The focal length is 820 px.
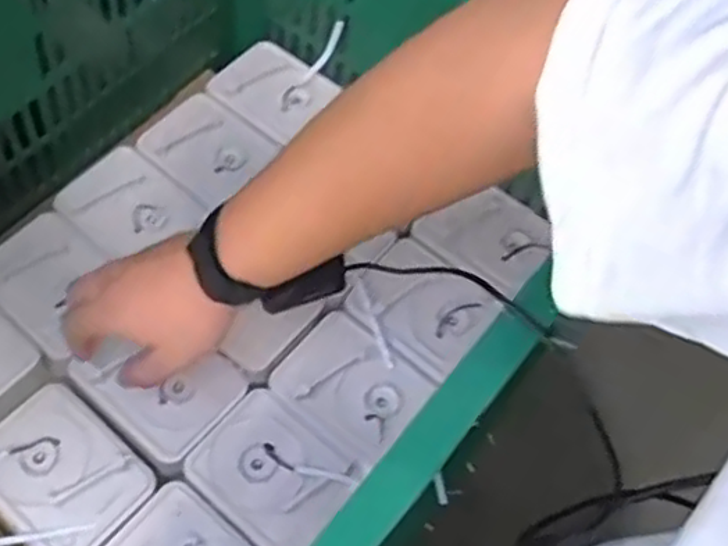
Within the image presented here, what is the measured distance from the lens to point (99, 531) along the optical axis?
1.897 ft

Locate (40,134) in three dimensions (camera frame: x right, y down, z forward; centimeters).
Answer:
(-29.0, -12.5, 70.4)

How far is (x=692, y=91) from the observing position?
0.301 m

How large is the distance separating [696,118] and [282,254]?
0.864 ft

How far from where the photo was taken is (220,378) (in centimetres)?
65.6

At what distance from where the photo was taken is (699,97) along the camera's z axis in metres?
0.299

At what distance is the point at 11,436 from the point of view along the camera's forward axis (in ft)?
1.965

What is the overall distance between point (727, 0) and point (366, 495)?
9.60 inches

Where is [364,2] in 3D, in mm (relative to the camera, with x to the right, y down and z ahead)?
(-1, -245, 747)

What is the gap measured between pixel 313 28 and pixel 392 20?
0.323ft

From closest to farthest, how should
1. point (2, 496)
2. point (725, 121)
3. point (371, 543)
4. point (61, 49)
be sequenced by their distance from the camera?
1. point (725, 121)
2. point (371, 543)
3. point (2, 496)
4. point (61, 49)

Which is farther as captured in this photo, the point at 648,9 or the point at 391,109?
the point at 391,109

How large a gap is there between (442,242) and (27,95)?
0.381m

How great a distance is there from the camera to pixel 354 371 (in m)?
0.672

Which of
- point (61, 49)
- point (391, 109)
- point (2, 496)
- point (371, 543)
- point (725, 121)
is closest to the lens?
point (725, 121)

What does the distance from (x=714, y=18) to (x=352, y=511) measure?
242mm

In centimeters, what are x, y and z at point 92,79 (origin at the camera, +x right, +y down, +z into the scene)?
(-24.6, -17.5, 71.3)

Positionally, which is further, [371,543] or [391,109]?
[391,109]

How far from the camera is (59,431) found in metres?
0.609

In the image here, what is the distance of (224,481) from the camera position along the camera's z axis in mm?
614

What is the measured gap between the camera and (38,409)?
61.5 cm

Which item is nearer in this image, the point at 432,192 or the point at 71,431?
the point at 432,192

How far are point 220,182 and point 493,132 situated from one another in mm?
385
